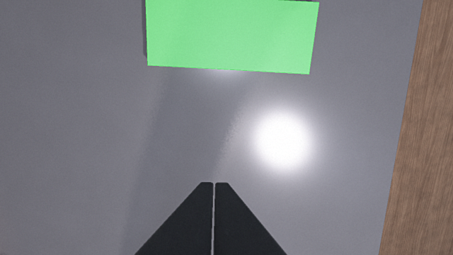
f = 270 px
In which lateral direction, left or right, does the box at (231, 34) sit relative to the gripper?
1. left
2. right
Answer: 2. right
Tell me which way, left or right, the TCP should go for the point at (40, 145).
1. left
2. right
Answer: 1. left
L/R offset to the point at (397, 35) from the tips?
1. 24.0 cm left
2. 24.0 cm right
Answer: 2. 24.0 cm right
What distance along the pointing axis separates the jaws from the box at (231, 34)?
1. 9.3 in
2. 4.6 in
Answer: 1. 9.3 in
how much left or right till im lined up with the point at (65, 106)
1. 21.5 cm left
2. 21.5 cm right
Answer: 1. 21.5 cm left
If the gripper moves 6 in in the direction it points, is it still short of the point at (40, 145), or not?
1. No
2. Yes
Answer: 2. Yes
